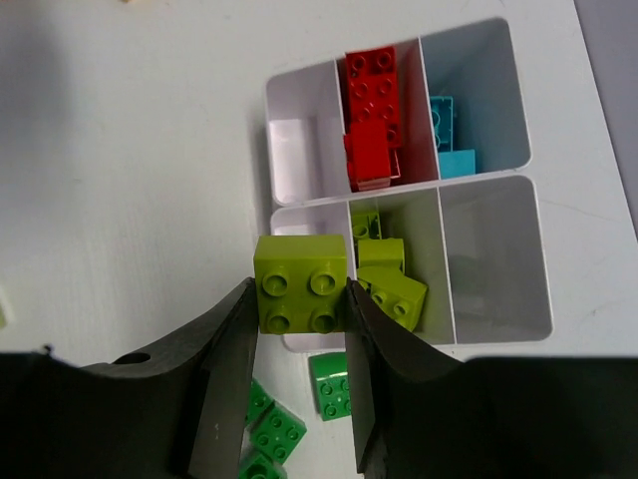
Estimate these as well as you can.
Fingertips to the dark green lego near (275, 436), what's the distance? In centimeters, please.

19.6

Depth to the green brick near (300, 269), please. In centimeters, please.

13.3

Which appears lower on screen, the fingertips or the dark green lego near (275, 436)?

the dark green lego near (275, 436)

